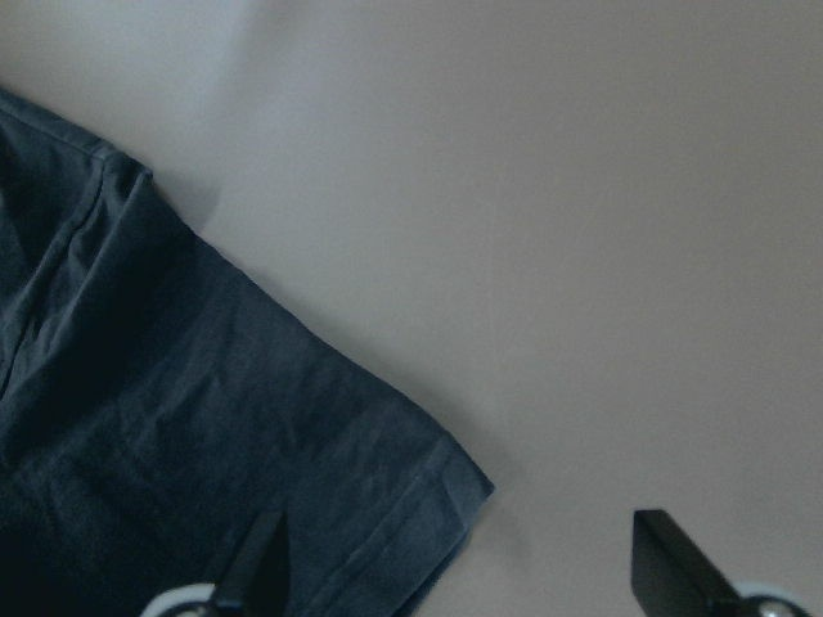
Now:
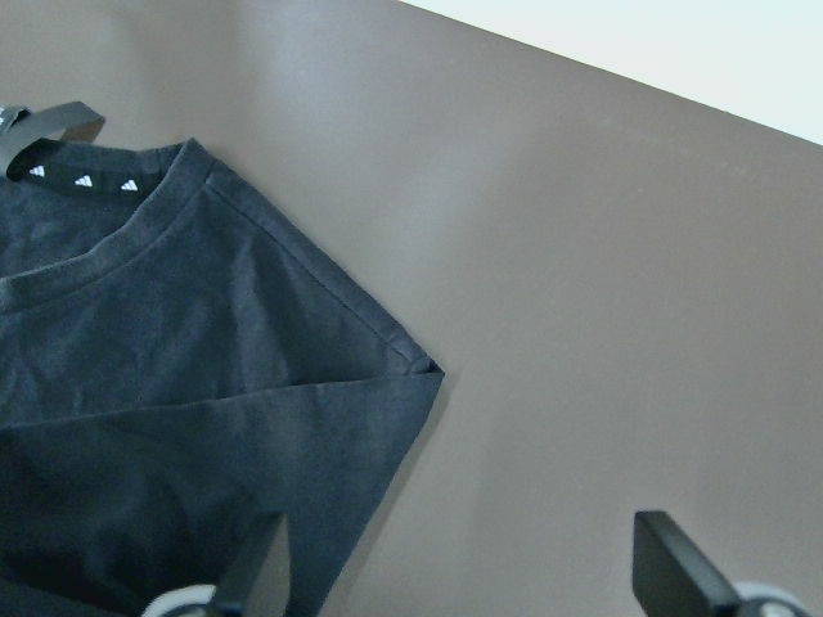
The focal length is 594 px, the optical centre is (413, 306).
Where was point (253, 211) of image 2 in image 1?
[19, 111]
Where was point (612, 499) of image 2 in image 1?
[345, 247]
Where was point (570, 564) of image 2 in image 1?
[306, 305]
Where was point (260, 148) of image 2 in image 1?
[32, 70]
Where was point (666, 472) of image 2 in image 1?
[395, 214]
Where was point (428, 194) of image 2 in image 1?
[173, 61]
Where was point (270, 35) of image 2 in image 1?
out of view
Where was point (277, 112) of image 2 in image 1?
[43, 38]
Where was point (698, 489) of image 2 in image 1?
[425, 219]
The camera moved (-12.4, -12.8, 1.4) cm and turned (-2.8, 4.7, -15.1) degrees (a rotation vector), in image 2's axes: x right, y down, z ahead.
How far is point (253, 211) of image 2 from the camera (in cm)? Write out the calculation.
In image 1: (19, 111)
Lens distortion: small
Corrected for the turn = (19, 111) rotated by (2.8, -4.7, 15.1) degrees = (11, -45)
Parallax in y = -45 − 211 = -256 px
Pixels from centre = -45 − 306 = -351 px
Depth = (focal length × move down − pixels from centre × move ahead) ÷ parallax = (594 × (-12.8) − (-351) × 1.4) ÷ (-256) = (-7603.2 − (-491.4)) ÷ (-256) = -7111.8 ÷ (-256) = 27.8 cm
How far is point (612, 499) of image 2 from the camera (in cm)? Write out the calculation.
In image 1: (345, 247)
Lens distortion: small
Corrected for the turn = (345, 247) rotated by (2.8, -4.7, 15.1) degrees = (317, 194)
Parallax in y = 194 − 499 = -305 px
Pixels from centre = 194 − 306 = -112 px
Depth = (focal length × move down − pixels from centre × move ahead) ÷ parallax = (594 × (-12.8) − (-112) × 1.4) ÷ (-305) = (-7603.2 − (-156.8)) ÷ (-305) = -7446.4 ÷ (-305) = 24.4 cm
